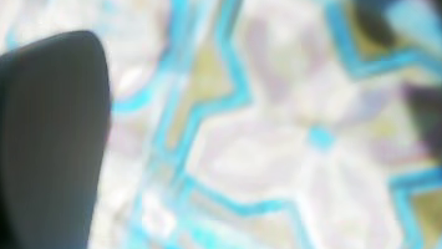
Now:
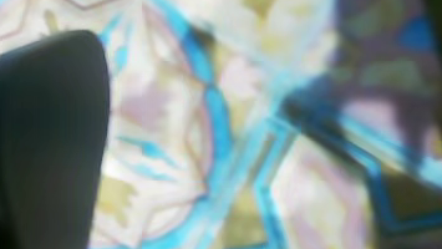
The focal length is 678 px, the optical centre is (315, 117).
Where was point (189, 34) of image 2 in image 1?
out of view
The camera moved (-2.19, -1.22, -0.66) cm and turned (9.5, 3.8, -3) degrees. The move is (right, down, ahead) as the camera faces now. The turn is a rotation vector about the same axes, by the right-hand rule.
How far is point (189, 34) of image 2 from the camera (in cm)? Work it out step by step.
Same point in image 1: out of view, so can't triangulate
Estimated depth ~ 18.2 cm
